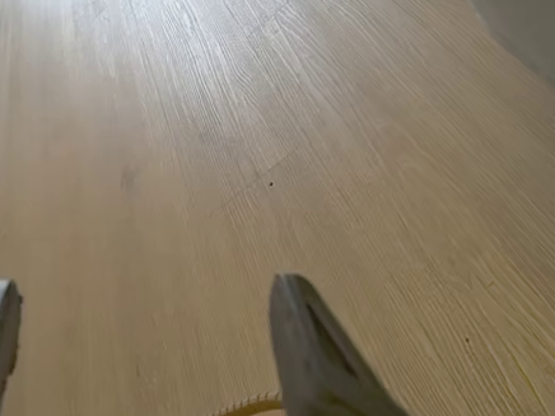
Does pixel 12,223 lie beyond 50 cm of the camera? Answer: yes
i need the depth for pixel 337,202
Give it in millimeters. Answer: 733 mm
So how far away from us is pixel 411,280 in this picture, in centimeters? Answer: 63.0 cm
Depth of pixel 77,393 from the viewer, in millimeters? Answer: 824 mm
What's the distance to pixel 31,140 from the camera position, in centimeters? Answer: 136.2 cm
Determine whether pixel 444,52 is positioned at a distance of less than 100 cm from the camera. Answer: yes
